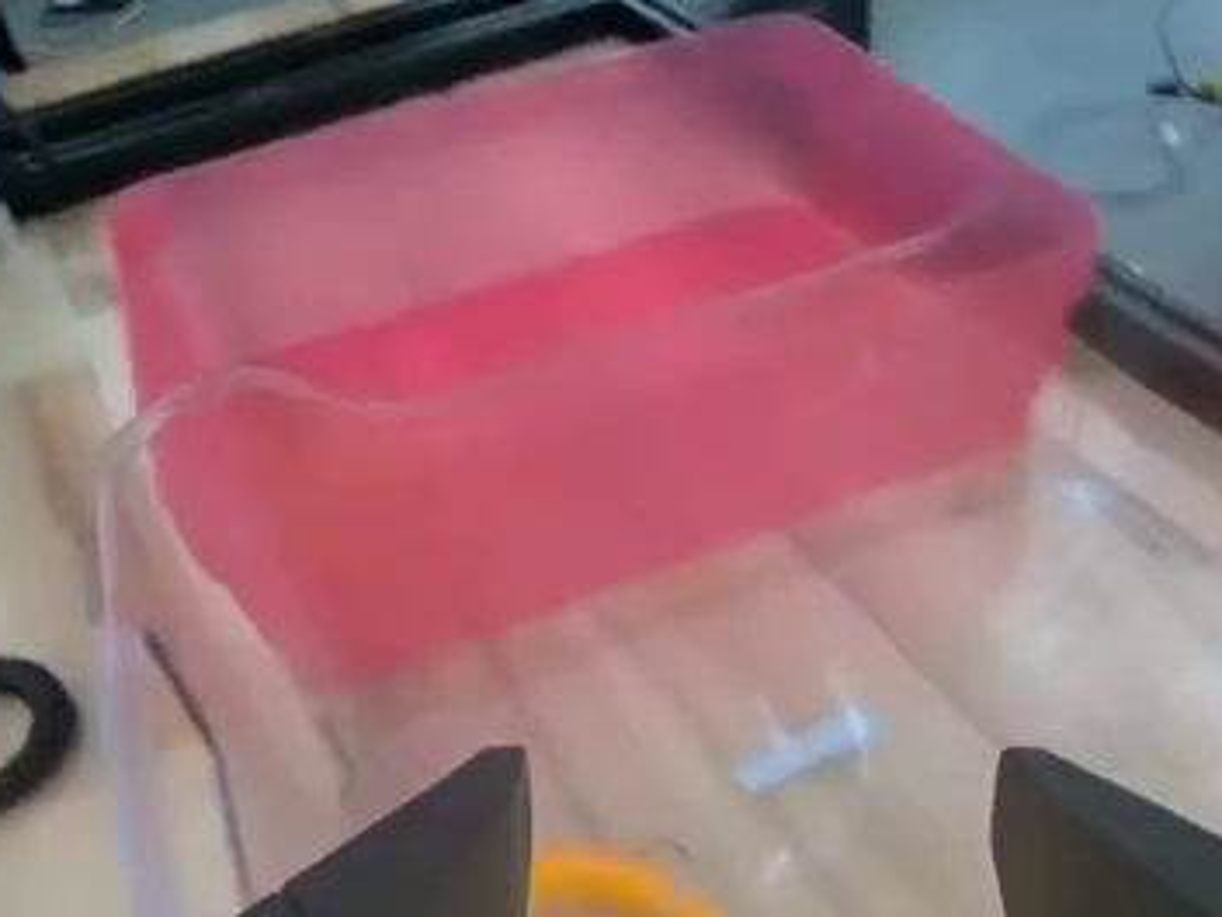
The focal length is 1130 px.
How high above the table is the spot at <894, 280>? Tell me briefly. Its height is 58 mm.
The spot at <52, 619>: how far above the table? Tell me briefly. Its height is 0 mm.
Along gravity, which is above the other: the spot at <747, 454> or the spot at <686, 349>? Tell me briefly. The spot at <686, 349> is higher.
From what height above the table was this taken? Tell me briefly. It's 223 mm up.
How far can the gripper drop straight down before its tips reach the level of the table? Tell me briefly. The drop is 127 mm.
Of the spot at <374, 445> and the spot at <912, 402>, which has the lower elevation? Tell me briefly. The spot at <912, 402> is lower.
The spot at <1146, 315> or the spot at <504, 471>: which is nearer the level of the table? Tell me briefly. The spot at <1146, 315> is lower.
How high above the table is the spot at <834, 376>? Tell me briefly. Its height is 38 mm.
